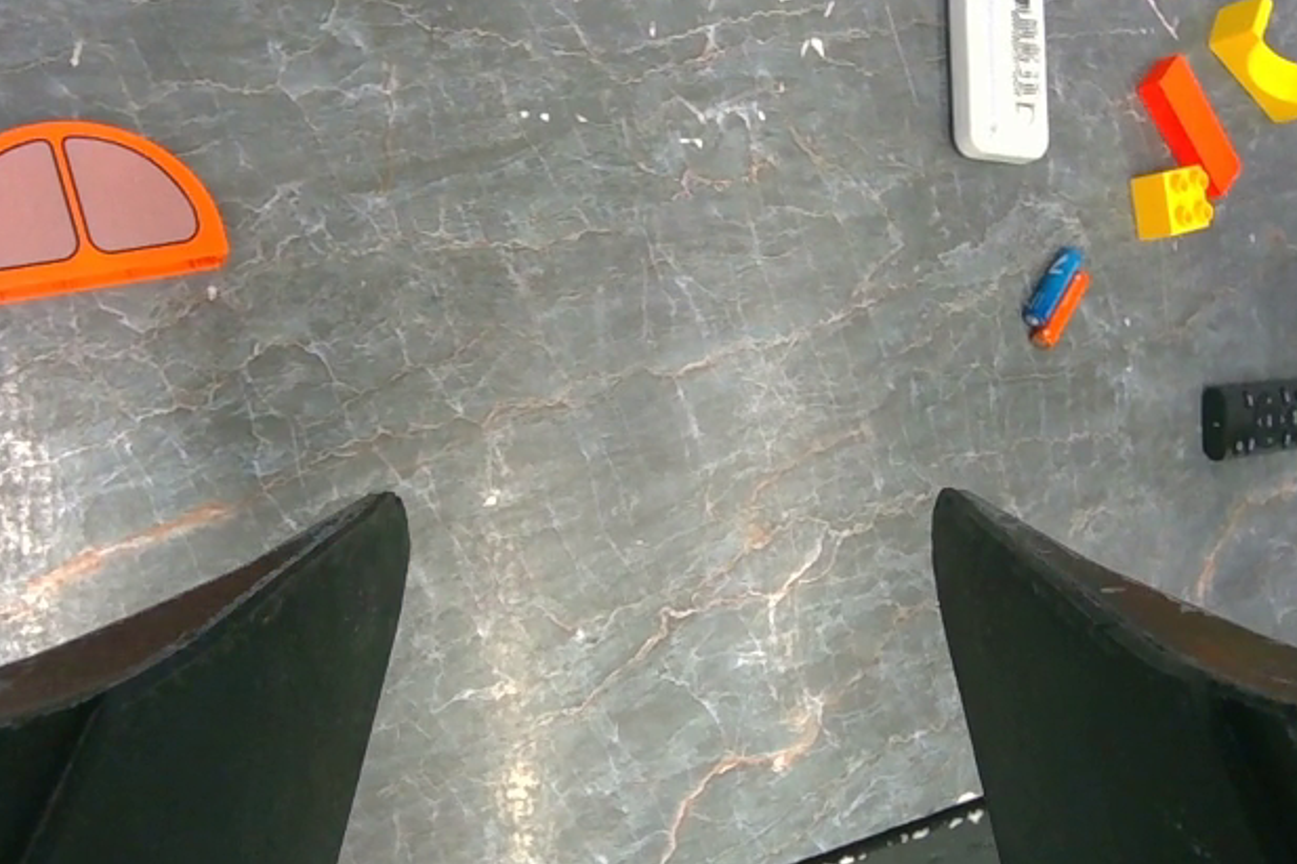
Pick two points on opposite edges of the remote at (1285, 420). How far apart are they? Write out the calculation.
Physical size ≈ 3.8 cm
Endpoints: (1283, 382), (1288, 449)
Size in the image = √((1288 − 1283)² + (449 − 382)²) = 67 px
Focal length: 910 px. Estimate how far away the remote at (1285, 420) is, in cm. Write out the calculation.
Depth = focal length × physical size / size in the image = 910 × 3.8 / 67 = 51.6 cm
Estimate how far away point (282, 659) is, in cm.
10.0
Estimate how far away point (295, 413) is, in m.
0.275
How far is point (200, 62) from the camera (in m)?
0.262
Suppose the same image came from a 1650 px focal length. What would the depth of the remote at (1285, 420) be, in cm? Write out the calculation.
Depth = focal length × physical size / size in the image = 1650 × 3.8 / 67 = 93.6 cm
